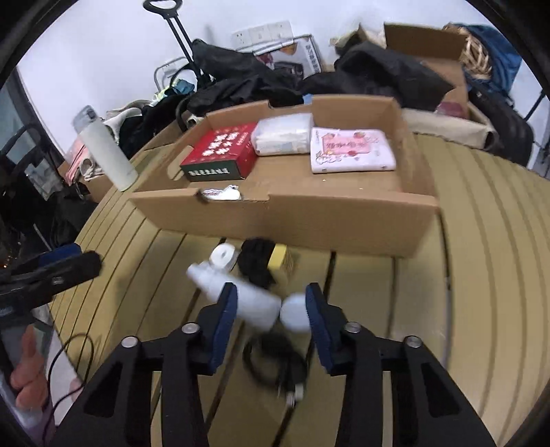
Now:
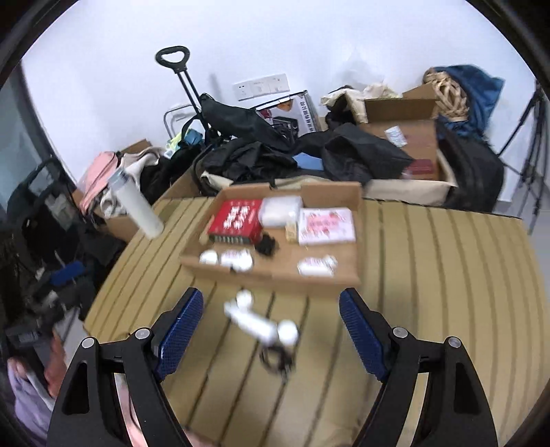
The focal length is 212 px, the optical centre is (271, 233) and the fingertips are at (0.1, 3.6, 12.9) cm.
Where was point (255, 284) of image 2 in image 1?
[244, 227]
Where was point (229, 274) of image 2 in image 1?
[196, 203]
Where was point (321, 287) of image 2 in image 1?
[358, 224]
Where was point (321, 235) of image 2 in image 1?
[346, 158]
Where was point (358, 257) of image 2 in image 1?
[405, 184]
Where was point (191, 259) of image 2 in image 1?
[148, 193]
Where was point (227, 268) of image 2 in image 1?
[193, 193]
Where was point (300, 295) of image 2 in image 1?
[321, 249]
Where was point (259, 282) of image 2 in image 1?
[250, 221]
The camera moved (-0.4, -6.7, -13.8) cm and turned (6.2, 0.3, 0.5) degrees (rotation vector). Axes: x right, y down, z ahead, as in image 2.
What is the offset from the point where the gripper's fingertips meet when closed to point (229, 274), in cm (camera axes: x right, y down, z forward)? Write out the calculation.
Match in image 1: (196, 203)
Lens distortion: small
Without the rotation = (196, 203) rotated by (-6.2, -0.3, -0.5) degrees = (195, 227)
Disparity in y = 227 − 274 = -47 px
Pixels from centre = 227 − 233 = -6 px
Depth = (focal length × move down − pixels from centre × move ahead) ÷ disparity = (212 × (-6.7) − (-6) × (-13.8)) ÷ (-47) = (-1420.4 − 82.8) ÷ (-47) = -1503.2 ÷ (-47) = 32.0 cm
Right of the camera ≈ -6.5 cm
Down from the camera ≈ 6.3 cm
Offset = (right, down, depth) − fingertips = (-6.5, 6.3, 32.0) − (0.1, 3.6, 12.9) = (-6.6, 2.7, 19.1) cm
Would the fingertips close on that exact spot? no
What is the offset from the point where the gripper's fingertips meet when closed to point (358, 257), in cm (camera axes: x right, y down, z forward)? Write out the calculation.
Match in image 1: (405, 184)
Lens distortion: too large to triangulate
Estimated depth ≈ 31.3 cm
Right of the camera ≈ 13.7 cm
Down from the camera ≈ 3.7 cm
Offset = (right, down, depth) − fingertips = (13.7, 3.7, 31.3) − (0.1, 3.6, 12.9) = (13.6, 0.1, 18.4) cm
Would the fingertips close on that exact spot? no
